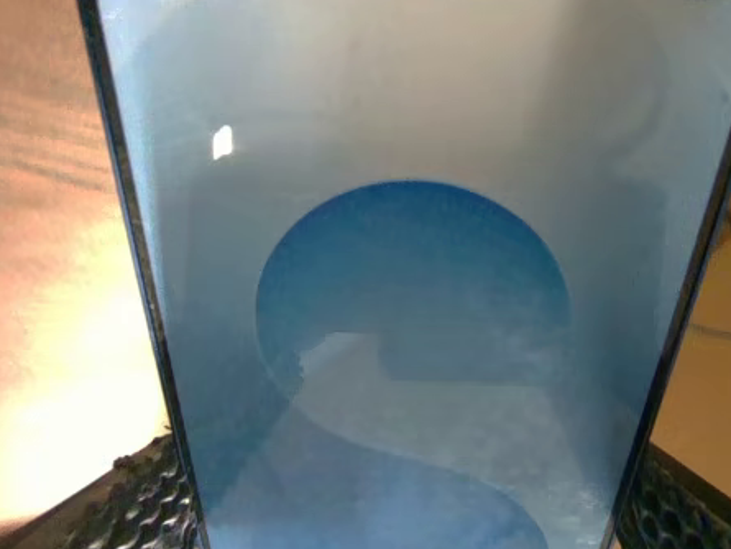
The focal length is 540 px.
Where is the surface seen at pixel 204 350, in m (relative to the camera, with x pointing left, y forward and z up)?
(0.023, 0.079, -0.011)

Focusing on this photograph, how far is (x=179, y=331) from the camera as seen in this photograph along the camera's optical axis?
0.254ft

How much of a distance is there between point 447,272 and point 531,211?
0.013 metres

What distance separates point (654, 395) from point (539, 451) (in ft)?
0.064

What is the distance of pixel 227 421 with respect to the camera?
0.083 meters

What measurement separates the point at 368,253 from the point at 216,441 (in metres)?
0.039

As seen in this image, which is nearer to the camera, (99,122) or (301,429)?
(301,429)

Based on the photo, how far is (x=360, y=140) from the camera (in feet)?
0.211

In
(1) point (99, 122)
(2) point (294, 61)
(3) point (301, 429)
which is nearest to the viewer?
(2) point (294, 61)

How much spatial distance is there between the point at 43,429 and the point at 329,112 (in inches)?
14.20

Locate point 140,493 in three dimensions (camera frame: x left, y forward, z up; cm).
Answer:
(3.1, 7.7, -3.1)

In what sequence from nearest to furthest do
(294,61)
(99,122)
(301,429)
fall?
(294,61) → (301,429) → (99,122)

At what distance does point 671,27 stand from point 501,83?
1.9 cm

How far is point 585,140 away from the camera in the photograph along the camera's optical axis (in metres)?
0.061

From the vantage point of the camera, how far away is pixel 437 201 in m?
0.066

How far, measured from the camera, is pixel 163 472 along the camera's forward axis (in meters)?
0.084

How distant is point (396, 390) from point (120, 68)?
0.178 ft

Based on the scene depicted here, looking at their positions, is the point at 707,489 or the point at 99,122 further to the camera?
the point at 99,122

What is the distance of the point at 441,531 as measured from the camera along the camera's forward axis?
8.8cm

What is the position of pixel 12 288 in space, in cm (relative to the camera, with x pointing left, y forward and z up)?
(16.2, 26.2, -0.6)

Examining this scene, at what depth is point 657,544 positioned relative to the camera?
72mm

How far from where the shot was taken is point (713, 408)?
0.712m

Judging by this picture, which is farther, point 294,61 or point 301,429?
point 301,429
